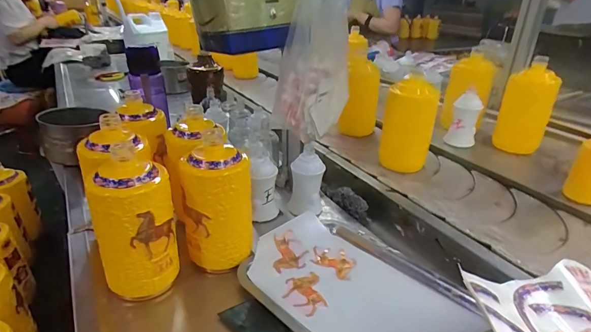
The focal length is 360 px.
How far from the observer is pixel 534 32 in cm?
91.7

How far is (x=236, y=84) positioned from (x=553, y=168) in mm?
939

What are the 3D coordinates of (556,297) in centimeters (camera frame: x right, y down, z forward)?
(27.6, 13.9, 38.5)

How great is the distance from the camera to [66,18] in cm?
215.8

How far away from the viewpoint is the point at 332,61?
1.804ft

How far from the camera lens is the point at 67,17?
2117mm

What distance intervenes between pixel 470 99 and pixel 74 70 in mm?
1438

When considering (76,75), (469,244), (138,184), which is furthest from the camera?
(76,75)

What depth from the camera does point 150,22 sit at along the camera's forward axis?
123.6cm

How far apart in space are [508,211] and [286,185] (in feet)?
1.22

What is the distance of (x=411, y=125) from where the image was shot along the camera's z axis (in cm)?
65.7

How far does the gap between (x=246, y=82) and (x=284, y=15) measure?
0.81 m

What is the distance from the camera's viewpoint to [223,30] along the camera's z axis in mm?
479

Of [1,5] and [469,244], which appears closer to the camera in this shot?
[469,244]

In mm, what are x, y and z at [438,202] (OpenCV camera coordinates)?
(233, 61, 593)

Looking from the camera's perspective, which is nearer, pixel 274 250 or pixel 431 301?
pixel 431 301

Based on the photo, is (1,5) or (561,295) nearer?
(561,295)

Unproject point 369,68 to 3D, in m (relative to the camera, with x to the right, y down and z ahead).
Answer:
(0.159, -0.209, 0.788)

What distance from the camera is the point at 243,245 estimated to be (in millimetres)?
479

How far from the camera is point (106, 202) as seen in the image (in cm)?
37.4

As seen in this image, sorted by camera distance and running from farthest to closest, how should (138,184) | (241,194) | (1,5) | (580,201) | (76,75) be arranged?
(1,5) > (76,75) > (580,201) > (241,194) > (138,184)

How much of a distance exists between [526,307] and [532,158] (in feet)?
1.67

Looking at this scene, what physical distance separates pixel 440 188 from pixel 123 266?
0.51m
